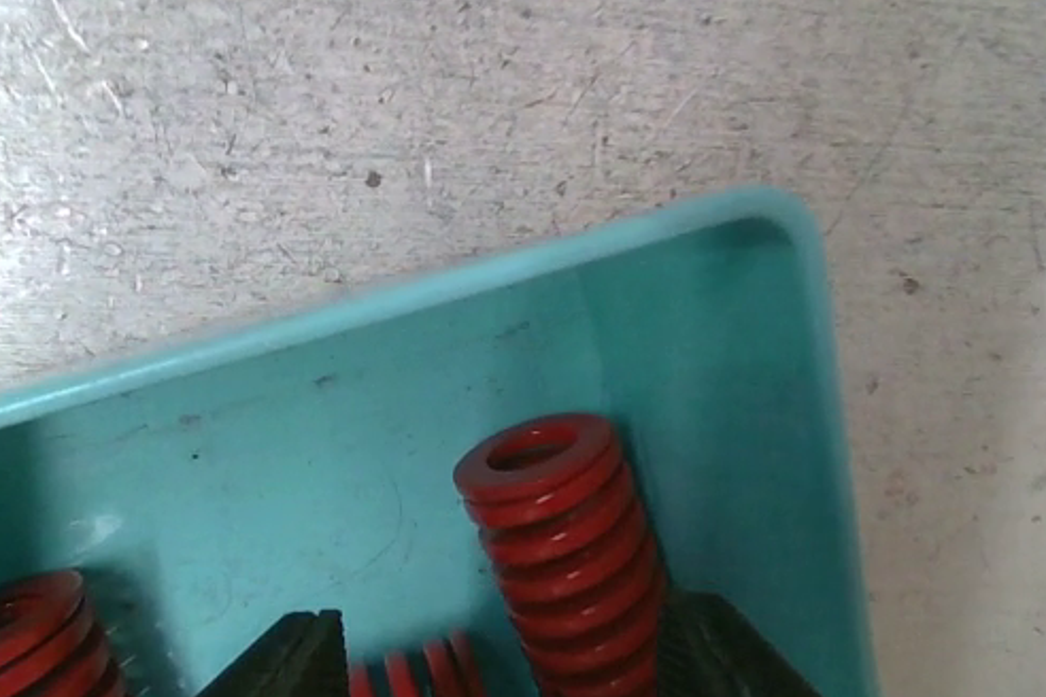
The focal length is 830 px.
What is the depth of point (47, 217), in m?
0.136
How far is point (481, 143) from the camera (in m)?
0.146
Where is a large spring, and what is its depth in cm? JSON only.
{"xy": [551, 496], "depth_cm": 13.1}
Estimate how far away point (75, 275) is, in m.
0.138
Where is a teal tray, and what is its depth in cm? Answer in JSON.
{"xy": [243, 479], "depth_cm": 15.0}
